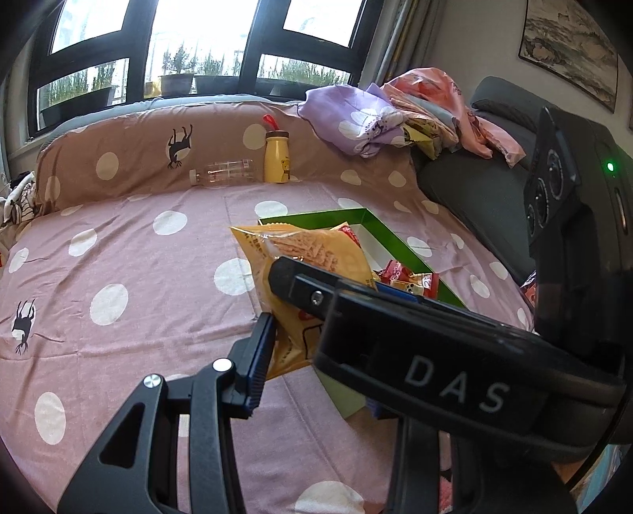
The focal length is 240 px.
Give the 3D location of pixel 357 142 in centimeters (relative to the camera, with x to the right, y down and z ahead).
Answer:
(10.9, -31.4, 59.9)

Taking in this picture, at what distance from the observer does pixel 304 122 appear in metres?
0.61

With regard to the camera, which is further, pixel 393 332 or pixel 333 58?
pixel 333 58

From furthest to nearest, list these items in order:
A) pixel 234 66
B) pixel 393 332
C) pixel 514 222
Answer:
pixel 234 66
pixel 514 222
pixel 393 332

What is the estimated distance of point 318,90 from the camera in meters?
0.62

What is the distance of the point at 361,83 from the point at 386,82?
0.23m

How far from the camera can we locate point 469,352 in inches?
1.33

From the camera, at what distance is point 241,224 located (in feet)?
1.43

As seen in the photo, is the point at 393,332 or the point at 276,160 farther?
the point at 276,160

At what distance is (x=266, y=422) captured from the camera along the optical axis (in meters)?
0.20

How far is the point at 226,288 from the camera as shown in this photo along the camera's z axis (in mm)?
323

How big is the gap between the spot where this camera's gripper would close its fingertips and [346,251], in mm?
43

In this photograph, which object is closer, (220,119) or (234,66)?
(220,119)

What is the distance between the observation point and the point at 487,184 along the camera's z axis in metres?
0.66

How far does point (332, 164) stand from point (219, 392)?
2.333 feet

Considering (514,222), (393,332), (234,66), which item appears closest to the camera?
(393,332)

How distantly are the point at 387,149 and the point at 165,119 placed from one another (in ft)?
2.26

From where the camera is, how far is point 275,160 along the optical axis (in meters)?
0.58

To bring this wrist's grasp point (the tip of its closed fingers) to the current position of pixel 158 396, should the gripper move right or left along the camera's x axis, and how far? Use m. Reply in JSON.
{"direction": "left", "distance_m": 0.050}

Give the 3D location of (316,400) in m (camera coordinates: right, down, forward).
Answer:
(-0.001, 0.154, 0.231)

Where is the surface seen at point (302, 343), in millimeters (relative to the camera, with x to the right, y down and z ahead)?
(-7, 38, 104)

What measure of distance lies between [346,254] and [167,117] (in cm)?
61.0

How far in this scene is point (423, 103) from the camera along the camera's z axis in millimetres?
671

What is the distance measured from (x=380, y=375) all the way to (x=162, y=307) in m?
0.32

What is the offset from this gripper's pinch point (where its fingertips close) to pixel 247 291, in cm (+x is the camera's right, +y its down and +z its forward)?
(-9.8, 1.1, 19.7)

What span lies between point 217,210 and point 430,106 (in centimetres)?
76.8

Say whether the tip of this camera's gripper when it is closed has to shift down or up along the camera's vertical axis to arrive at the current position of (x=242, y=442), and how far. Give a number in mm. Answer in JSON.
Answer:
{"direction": "down", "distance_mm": 144}
